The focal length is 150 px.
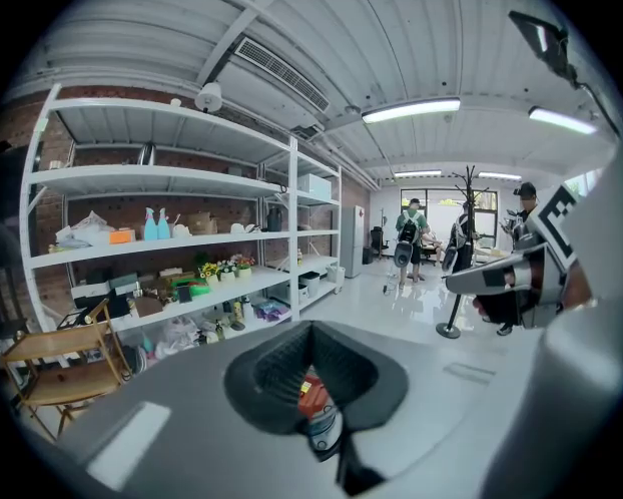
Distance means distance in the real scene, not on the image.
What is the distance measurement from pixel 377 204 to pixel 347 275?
144.36 inches

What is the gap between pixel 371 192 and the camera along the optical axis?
213.53 inches

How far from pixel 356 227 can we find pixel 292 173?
184.9cm

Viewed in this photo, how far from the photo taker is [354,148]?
296.0cm

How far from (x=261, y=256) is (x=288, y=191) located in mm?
876

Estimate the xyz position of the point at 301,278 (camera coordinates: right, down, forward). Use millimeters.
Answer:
(-115, 343, 1794)

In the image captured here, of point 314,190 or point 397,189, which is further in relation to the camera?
point 397,189

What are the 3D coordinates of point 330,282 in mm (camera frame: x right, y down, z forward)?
(297, 524, 2389)

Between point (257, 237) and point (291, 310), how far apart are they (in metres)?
0.85

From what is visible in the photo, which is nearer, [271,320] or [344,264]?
[271,320]

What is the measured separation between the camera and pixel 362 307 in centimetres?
192.4

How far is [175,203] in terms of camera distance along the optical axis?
1.08 meters

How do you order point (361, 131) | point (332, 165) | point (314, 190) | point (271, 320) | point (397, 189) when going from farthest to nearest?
point (397, 189) > point (332, 165) > point (361, 131) > point (314, 190) > point (271, 320)

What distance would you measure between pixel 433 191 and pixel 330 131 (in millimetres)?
4480

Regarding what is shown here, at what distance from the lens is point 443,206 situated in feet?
13.39

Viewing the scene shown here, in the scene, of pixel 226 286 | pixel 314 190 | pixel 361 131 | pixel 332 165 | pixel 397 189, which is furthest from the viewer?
pixel 397 189

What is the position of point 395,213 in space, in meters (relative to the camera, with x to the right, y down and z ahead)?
(3.058, -1.314, 5.067)

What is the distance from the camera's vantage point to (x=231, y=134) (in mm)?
960

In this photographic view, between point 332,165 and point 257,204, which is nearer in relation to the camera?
point 257,204

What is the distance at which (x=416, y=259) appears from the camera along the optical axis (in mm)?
2650

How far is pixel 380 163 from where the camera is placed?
3.31 m

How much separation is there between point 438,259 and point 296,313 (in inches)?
190.01

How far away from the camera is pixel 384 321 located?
1585mm
